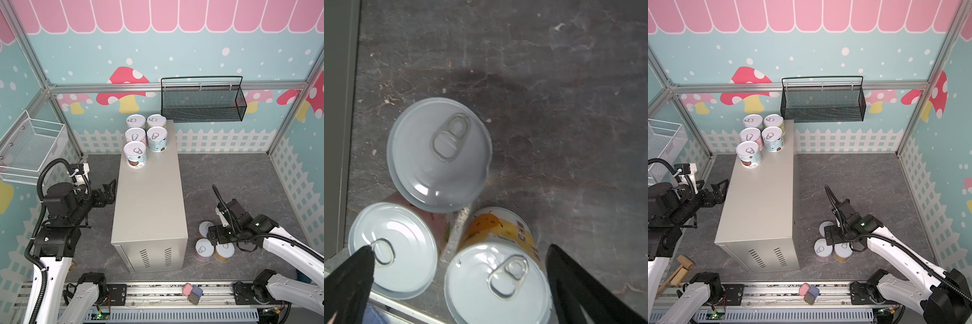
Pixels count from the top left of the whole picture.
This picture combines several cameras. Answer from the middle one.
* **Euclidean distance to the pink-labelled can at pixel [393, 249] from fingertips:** 7.1 cm
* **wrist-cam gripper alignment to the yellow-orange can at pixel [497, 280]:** Right by 2.7 cm, down by 4.4 cm
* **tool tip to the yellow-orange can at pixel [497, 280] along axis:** 1.5 cm
